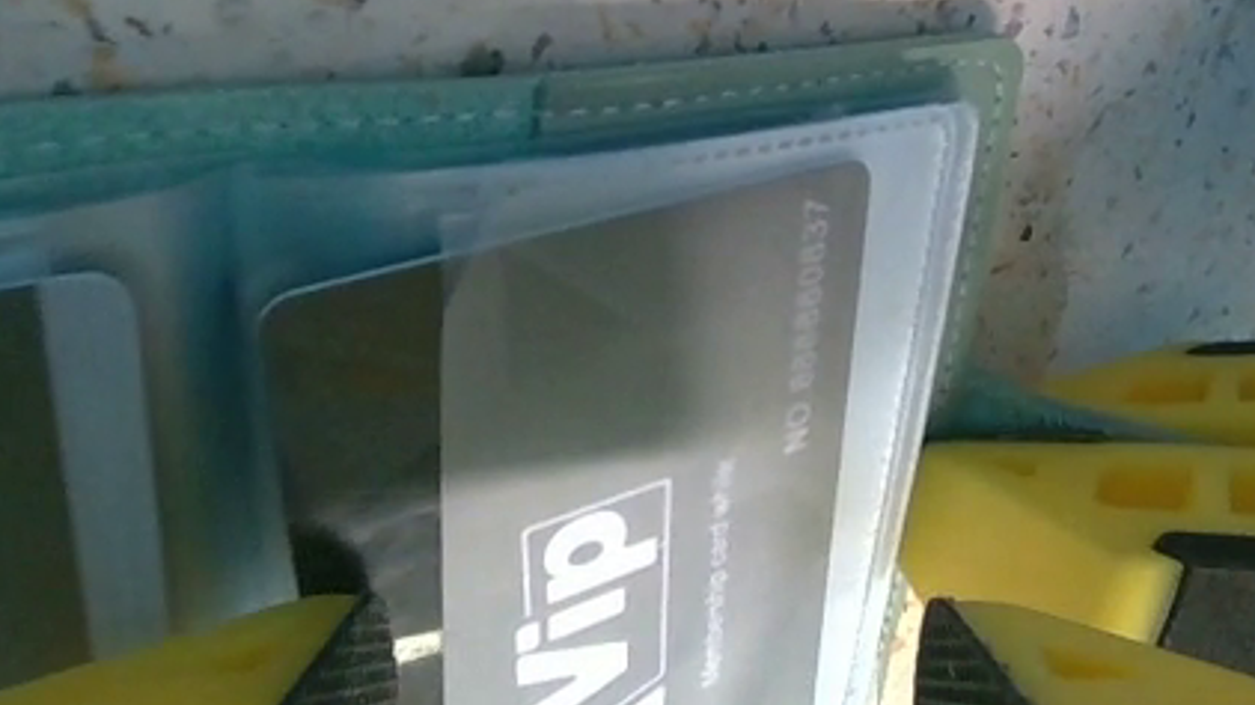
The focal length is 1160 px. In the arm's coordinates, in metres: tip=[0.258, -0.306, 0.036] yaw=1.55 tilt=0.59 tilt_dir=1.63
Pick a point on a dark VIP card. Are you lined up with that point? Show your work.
Dark VIP card: at (602, 560)
Where the gripper would land: (570, 560)
Gap right in the picture ≈ 0.004 m
Gap up in the picture ≈ -0.002 m
Picture right, in the arm's axes = (cos(yaw), sin(yaw)) = (cos(1.55), sin(1.55)) = (0.021, 1.000)
Picture up, in the arm's axes = (-sin(yaw), cos(yaw)) = (-1.000, 0.021)
Move = gap right × picture right + gap up × picture up = 0.004 × (0.021, 1.000) + (-0.002) × (-1.000, 0.021) = (0.002, 0.004) m
Target = tip + move = (0.258, -0.306) + (0.002, 0.004) = (0.260, -0.302) m
Distance to move = √(0.002² + 0.004²) = 0.004 m
Lined up (within 0.02 m)? 0.004 < 0.02, so yes
